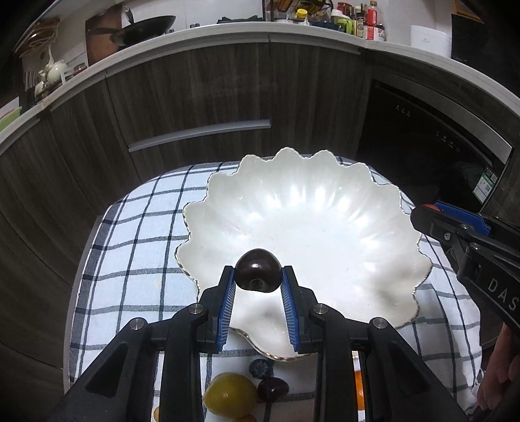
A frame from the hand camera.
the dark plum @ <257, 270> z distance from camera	4 in.
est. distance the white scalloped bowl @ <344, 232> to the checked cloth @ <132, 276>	12 in.
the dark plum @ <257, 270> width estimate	1 in.
